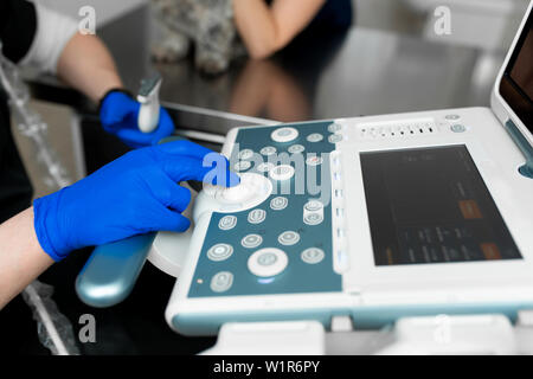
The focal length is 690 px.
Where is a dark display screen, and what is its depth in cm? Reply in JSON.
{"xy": [431, 209], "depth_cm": 59.6}
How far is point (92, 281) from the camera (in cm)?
58.0
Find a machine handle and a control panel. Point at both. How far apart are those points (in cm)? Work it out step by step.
Machine handle: pixel (113, 271), depth ≈ 59.0 cm
Control panel: pixel (271, 216), depth ≈ 61.9 cm
Difference across the image ≈ 14.3 cm
Depth difference = 61.9 - 59.0 = 2.9 cm
Total distance = √(difference across the image² + depth difference²) = √(14.3² + 2.9²) = 14.6 cm
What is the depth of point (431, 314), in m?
0.53
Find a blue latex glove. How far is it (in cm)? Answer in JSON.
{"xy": [128, 198], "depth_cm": 66.2}
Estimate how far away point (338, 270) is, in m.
0.55
